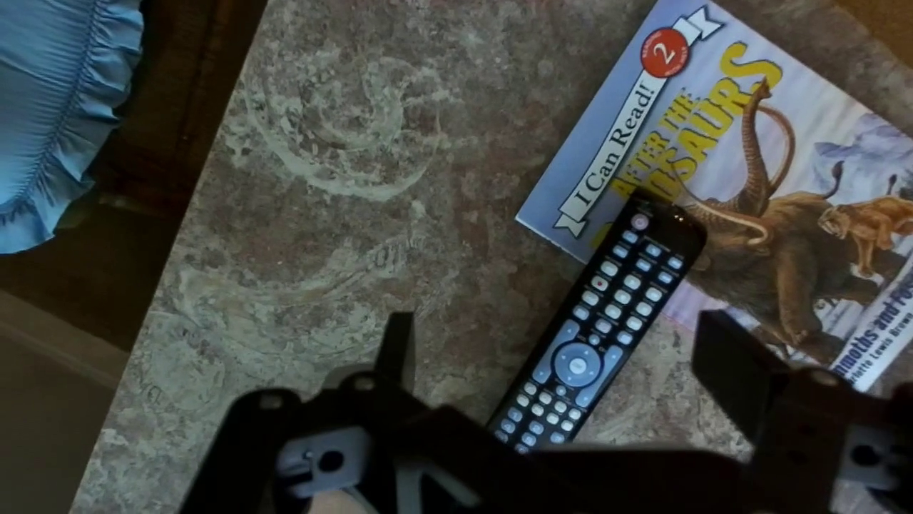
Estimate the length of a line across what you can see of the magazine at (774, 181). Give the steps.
Real size ≈ 14.8 cm
Endpoints: (683, 324), (835, 87)
Size in pixels = √((835 − 683)² + (324 − 87)²) = 282 px
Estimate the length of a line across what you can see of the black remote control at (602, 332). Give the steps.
Real size ≈ 4.5 cm
Endpoints: (561, 305), (632, 351)
Size in pixels = √((632 − 561)² + (351 − 305)²) = 85 px
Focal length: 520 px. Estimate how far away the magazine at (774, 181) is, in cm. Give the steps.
Depth = focal length × real size ÷ size in pixels = 520 × 14.8 ÷ 282 = 27.3 cm
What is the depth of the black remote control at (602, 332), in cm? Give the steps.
Depth = focal length × real size ÷ size in pixels = 520 × 4.5 ÷ 85 = 27.5 cm
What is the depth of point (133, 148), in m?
0.648
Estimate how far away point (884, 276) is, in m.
0.288
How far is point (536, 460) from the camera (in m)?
0.091
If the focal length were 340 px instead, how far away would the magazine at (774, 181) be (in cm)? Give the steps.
Depth = focal length × real size ÷ size in pixels = 340 × 14.8 ÷ 282 = 17.8 cm
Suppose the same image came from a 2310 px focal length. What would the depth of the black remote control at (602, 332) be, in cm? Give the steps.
Depth = focal length × real size ÷ size in pixels = 2310 × 4.5 ÷ 85 = 122.3 cm
